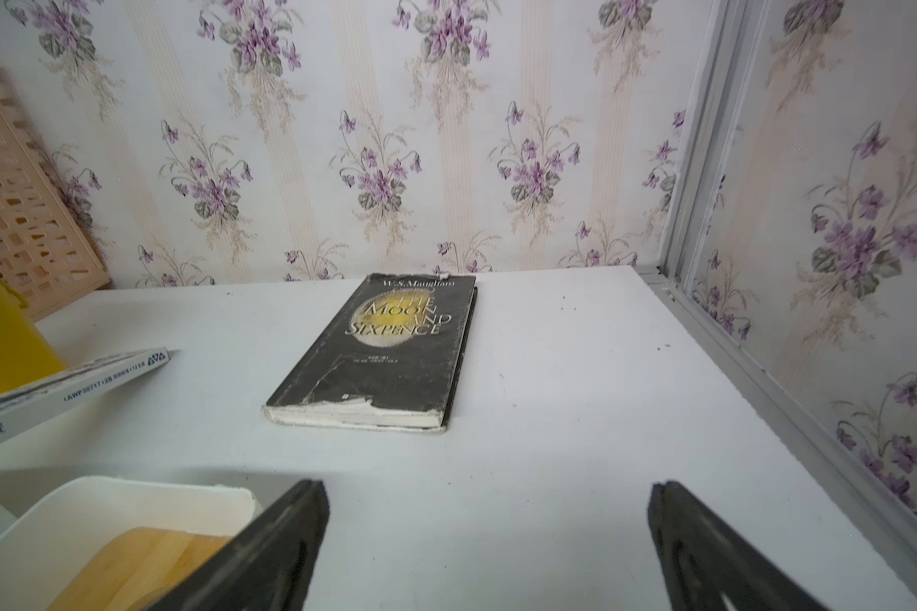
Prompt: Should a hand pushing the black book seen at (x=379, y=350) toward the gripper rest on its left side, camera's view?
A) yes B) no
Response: A

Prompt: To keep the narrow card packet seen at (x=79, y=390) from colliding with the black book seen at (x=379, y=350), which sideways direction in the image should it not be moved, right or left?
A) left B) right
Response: B

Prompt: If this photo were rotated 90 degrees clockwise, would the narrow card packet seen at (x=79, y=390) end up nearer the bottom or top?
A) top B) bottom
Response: A

